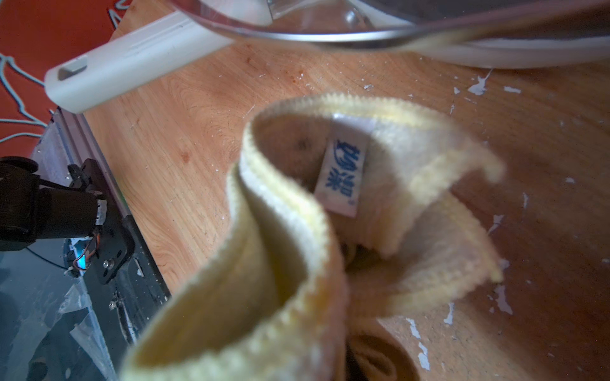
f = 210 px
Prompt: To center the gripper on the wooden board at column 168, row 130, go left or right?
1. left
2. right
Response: 1

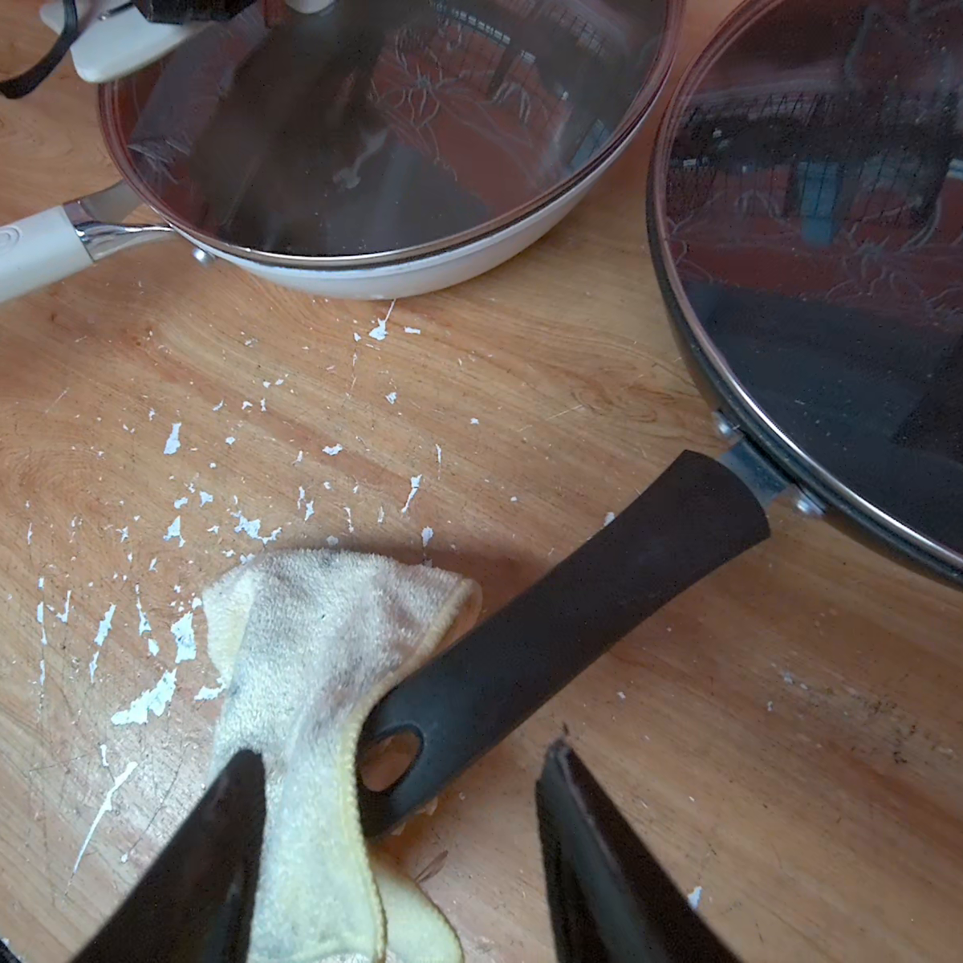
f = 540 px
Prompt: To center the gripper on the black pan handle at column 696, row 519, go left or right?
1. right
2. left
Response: 1

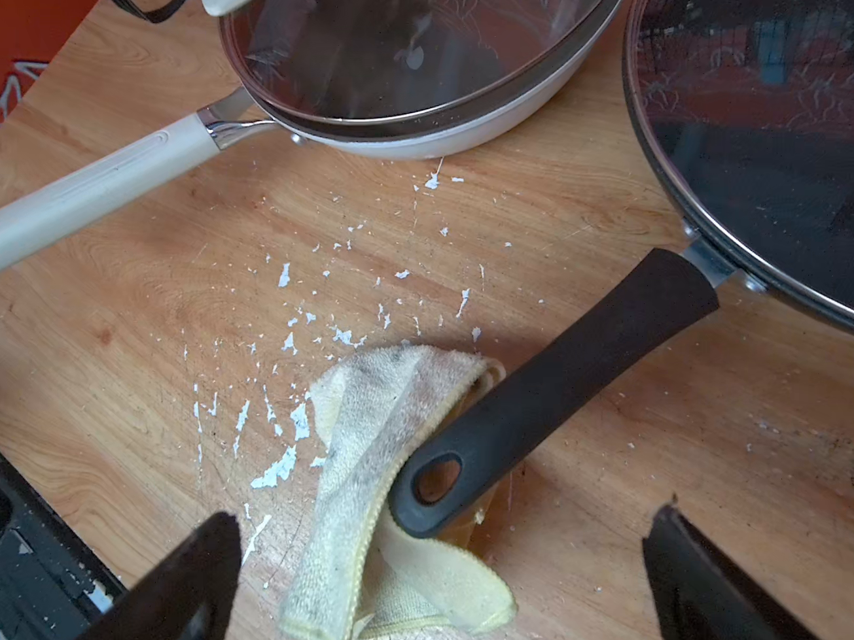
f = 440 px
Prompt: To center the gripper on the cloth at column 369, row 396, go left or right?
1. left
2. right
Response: 1

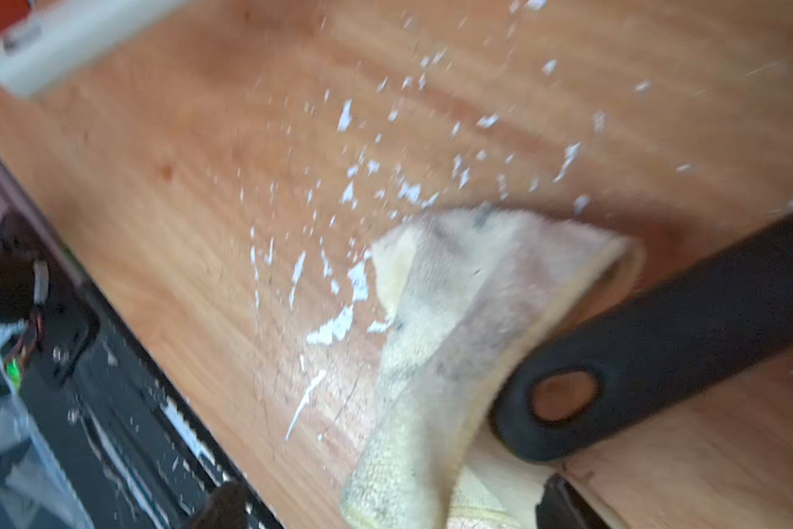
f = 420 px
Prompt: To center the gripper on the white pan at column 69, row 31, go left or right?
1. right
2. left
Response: 2

